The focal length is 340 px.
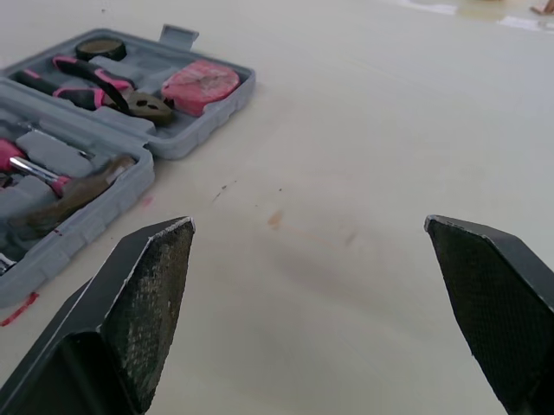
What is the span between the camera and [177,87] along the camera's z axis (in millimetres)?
267

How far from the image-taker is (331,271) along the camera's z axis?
183 mm

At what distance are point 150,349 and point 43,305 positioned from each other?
0.450 feet

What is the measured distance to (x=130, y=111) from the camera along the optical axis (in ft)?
0.826

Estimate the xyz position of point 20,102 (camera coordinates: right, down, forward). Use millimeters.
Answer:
(-195, -79, 255)

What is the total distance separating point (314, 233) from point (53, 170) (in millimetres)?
172

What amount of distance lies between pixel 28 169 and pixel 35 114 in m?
0.060

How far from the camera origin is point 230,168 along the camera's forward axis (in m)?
0.234

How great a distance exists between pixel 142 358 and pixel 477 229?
7.9 cm

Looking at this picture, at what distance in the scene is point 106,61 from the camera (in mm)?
301

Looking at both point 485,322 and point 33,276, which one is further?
point 33,276

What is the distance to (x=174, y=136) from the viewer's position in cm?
24.4

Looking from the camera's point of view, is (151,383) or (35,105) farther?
(35,105)

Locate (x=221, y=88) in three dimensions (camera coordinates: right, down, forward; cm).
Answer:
(-4.4, -9.2, 26.5)

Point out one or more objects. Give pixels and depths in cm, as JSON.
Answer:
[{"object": "case", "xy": [200, 117], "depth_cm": 24.7}]

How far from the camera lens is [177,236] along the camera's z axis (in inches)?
3.47

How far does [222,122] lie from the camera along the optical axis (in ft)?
0.857

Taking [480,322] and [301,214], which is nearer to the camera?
[480,322]
